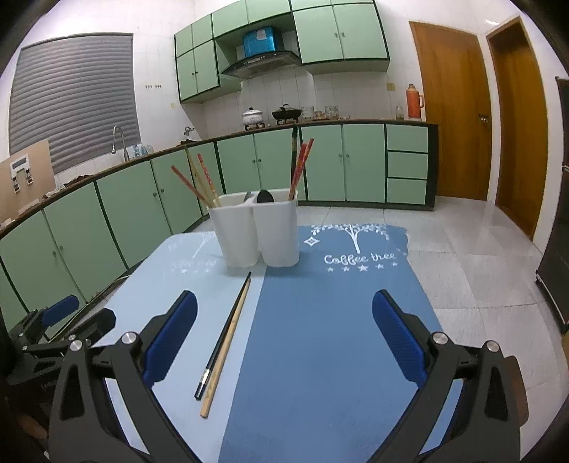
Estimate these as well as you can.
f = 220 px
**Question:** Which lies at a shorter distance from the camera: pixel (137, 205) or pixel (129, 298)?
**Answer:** Of the two, pixel (137, 205) and pixel (129, 298), the one nearest the camera is pixel (129, 298).

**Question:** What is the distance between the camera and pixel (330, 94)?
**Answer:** The distance between the lens and pixel (330, 94) is 195.5 centimetres.

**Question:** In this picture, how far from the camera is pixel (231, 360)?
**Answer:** The range from the camera to pixel (231, 360) is 22.5 centimetres.

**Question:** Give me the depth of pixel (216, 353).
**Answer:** The estimated depth of pixel (216, 353) from the camera is 23.0 centimetres.

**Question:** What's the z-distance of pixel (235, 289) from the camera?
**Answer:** The distance from the camera to pixel (235, 289) is 34.8 centimetres.

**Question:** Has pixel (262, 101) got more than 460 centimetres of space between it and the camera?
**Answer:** no

